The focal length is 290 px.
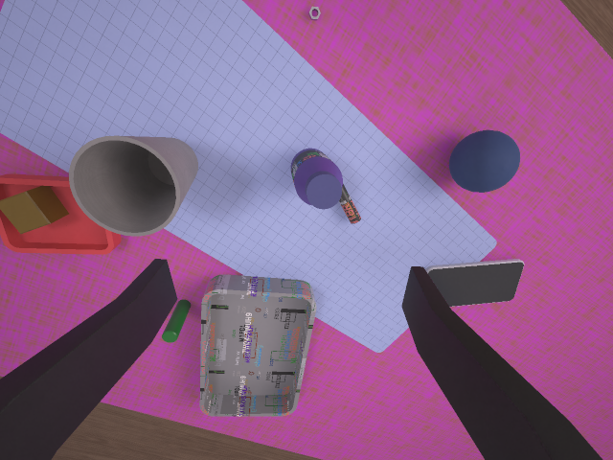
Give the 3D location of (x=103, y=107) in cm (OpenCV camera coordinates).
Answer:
(-20.1, -12.1, 28.7)

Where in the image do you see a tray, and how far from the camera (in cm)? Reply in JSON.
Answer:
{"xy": [254, 345], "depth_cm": 42.2}

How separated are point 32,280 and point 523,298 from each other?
2.230ft

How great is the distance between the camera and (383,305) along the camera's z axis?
42.2 centimetres

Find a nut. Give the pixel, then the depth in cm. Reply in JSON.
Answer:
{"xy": [318, 11], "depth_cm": 27.3}

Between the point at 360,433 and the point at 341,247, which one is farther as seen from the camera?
the point at 360,433

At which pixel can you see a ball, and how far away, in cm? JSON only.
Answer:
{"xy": [485, 161], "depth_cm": 29.0}

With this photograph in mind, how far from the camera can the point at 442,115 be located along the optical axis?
0.327 metres

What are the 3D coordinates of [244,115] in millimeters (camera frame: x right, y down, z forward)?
(-65, -120, 303)

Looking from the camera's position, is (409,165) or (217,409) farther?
(217,409)

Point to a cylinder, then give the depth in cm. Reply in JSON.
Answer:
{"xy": [176, 321], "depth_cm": 34.6}

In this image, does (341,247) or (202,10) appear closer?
(202,10)

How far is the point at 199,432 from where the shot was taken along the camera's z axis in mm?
1603

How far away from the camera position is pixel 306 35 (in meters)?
0.283

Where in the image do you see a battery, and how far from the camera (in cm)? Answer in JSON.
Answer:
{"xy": [349, 207], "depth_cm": 34.1}

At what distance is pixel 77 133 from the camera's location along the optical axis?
0.962 ft

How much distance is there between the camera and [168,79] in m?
0.283

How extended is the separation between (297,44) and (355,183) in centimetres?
15.6

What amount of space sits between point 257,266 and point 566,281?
470mm

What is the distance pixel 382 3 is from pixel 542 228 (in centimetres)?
35.6

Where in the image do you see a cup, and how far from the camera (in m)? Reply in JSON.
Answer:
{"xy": [132, 181], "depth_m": 0.277}

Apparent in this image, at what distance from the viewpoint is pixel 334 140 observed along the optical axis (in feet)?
1.059

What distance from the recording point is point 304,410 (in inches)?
19.57
